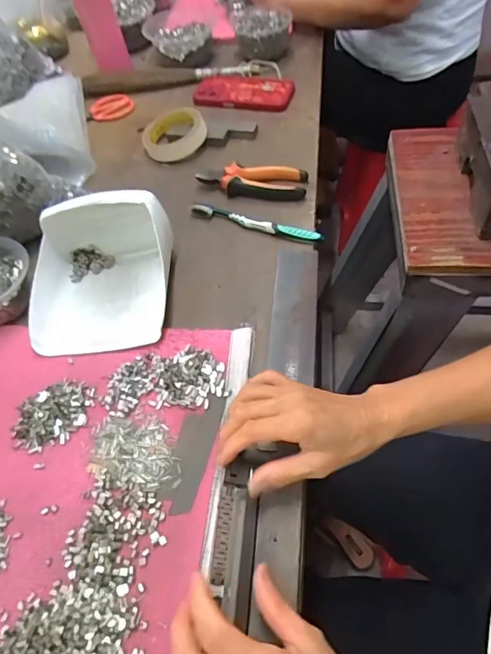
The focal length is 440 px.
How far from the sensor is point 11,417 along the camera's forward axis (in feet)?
1.49

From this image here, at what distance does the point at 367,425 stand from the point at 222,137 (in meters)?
0.52

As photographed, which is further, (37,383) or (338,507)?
(338,507)

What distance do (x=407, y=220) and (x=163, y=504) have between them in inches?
18.48

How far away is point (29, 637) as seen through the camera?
33.1 centimetres

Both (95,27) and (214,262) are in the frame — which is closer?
(214,262)

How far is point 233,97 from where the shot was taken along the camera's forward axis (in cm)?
74.4

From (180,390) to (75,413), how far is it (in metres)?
0.10

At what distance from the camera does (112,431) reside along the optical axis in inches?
16.84

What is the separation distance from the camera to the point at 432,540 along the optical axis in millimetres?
510

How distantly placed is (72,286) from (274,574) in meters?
0.39

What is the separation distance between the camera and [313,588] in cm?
53.3

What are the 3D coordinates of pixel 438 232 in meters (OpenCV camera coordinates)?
(0.258, -0.127, 0.578)

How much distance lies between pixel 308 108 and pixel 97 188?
36.1 centimetres

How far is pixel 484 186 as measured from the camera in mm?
545

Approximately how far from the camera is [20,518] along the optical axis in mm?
395

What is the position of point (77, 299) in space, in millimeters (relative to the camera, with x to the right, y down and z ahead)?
(-197, -33, 531)

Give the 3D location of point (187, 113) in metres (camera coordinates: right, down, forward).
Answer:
(-0.089, -0.334, 0.691)

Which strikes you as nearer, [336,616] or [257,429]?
[257,429]

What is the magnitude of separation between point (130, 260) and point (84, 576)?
0.35 metres

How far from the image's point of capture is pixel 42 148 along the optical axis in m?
0.64

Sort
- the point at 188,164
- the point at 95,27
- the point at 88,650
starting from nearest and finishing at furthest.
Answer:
the point at 88,650
the point at 188,164
the point at 95,27

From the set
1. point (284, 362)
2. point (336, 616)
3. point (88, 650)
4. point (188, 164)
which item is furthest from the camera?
point (188, 164)
